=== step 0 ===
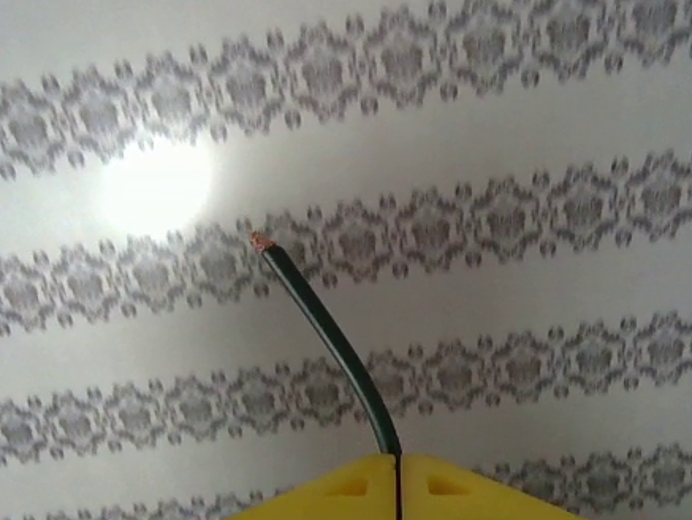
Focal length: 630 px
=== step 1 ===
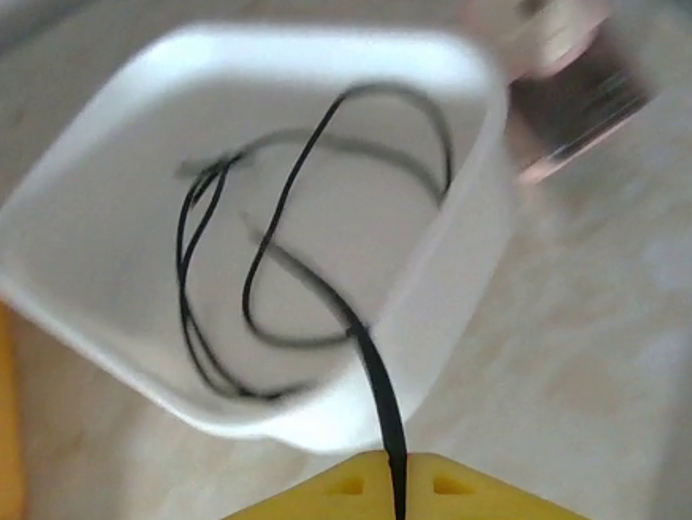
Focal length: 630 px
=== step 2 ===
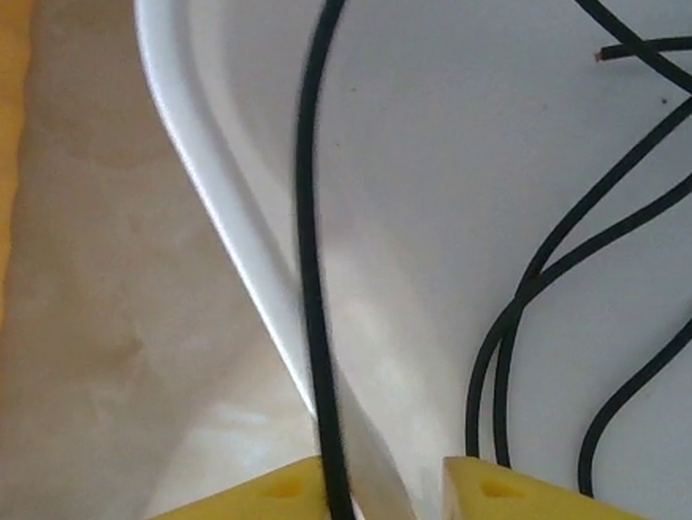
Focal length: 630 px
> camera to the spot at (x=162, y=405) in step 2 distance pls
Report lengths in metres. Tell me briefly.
Maybe 0.155 m.
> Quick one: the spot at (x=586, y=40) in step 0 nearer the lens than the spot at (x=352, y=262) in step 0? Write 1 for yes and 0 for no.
1
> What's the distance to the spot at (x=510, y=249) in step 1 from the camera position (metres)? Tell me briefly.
0.289 m, roughly.
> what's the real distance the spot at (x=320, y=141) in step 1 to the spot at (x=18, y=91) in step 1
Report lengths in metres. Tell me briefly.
About 0.273 m, straight-line.
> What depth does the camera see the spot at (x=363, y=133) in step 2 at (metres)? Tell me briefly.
Roughly 0.153 m.
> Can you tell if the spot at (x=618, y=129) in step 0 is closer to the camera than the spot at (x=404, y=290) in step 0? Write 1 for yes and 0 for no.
1
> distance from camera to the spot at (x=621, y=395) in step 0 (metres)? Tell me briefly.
About 0.528 m.
